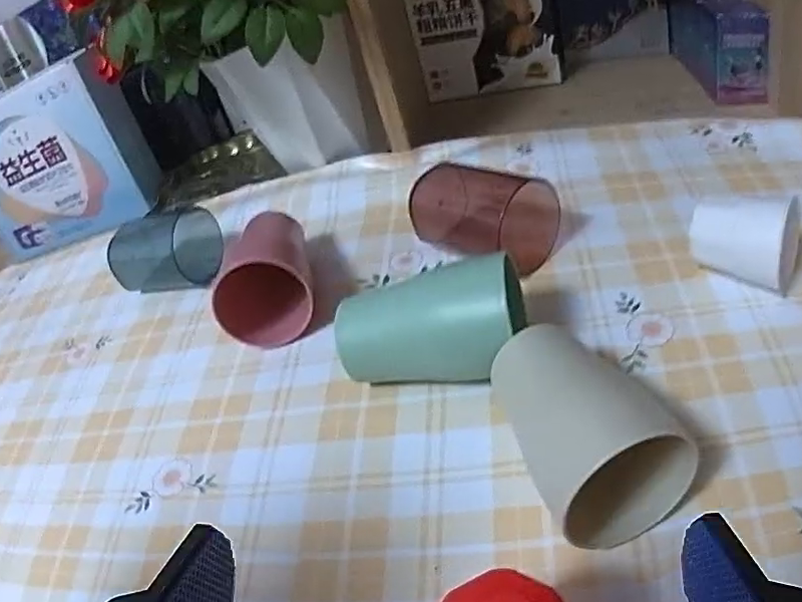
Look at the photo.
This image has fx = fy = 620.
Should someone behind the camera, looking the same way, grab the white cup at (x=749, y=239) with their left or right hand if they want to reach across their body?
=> left
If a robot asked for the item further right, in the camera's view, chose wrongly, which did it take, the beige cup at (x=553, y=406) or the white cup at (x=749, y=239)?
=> the beige cup
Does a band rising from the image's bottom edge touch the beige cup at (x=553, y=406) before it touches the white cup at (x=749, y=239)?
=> yes
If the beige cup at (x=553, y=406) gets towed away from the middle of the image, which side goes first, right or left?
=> right
